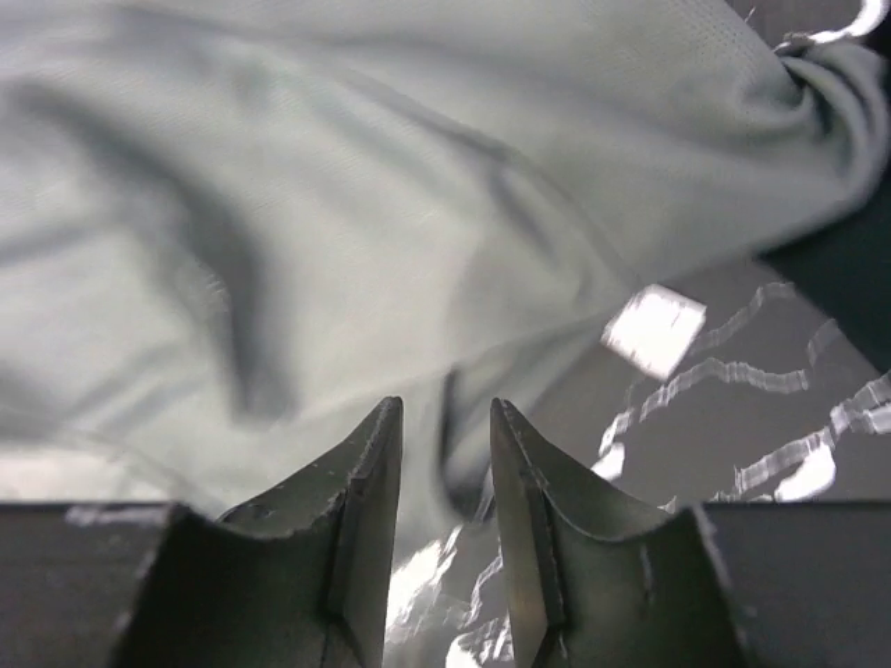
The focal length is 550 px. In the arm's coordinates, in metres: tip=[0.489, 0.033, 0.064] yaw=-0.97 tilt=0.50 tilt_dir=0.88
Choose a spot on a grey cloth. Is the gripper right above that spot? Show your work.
Grey cloth: pixel (283, 215)
Going straight down, the gripper lands at: (469, 332)
Error right in the image: about -0.067 m
Error up in the image: about 0.041 m
Image right, in the arm's axes = (cos(yaw), sin(yaw)) = (cos(-0.97), sin(-0.97)) = (0.565, -0.825)
Image up, in the arm's axes = (-sin(yaw), cos(yaw)) = (0.825, 0.565)
Move = error right * image right + error up * image up = -0.067 * (0.565, -0.825) + 0.041 * (0.825, 0.565) = (-0.004, 0.078) m
Target = tip + move = (0.489, 0.033) + (-0.004, 0.078) = (0.485, 0.111) m
Distance to move = sqrt((-0.004)^2 + 0.078^2) = 0.078 m
Lined up (within 0.02 m)? 0.078 >= 0.02, so no
